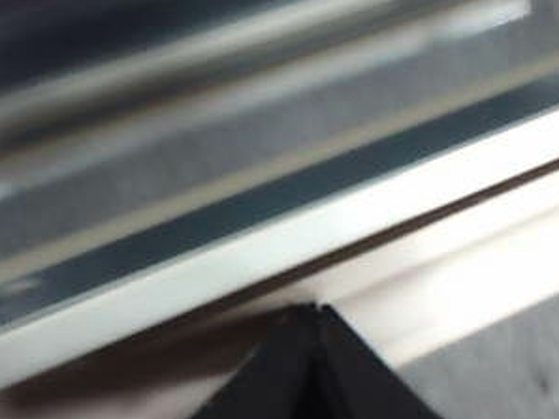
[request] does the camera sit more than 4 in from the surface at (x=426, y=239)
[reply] Yes.
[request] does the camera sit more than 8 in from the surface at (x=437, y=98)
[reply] No.
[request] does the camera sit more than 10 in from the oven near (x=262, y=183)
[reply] No.
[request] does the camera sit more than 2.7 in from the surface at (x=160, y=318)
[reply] Yes.
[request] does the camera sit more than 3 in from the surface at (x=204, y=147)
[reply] Yes.
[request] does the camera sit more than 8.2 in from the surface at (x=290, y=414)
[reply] No.
